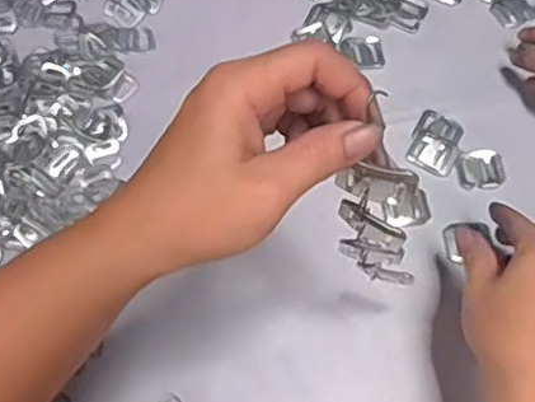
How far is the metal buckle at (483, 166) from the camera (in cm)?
58.4
